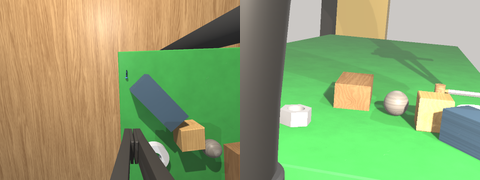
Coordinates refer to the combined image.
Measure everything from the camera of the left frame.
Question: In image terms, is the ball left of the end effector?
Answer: no

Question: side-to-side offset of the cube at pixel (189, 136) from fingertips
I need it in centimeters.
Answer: 13.1 to the right

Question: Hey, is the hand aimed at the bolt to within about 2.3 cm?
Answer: no

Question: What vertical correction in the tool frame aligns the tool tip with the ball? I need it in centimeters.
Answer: 10.9 down

